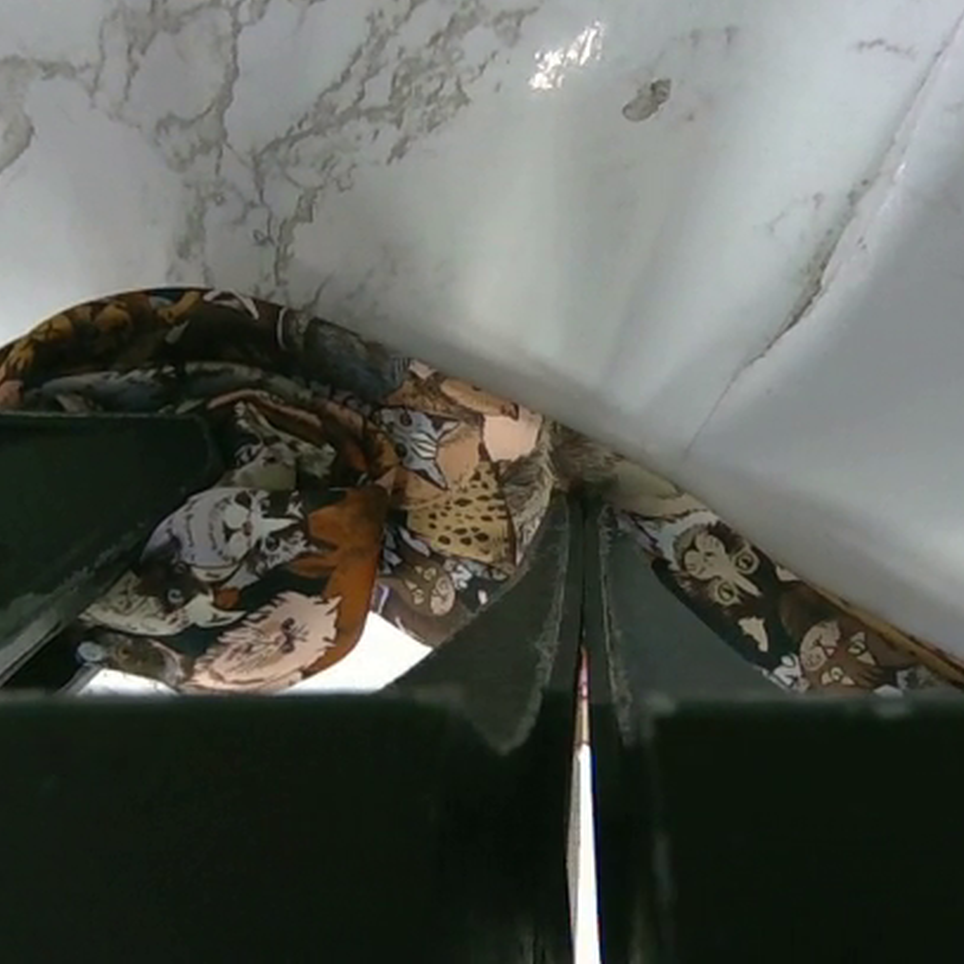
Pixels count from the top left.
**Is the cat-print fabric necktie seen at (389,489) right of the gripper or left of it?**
left

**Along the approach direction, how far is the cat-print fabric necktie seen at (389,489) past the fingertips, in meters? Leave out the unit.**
0.006

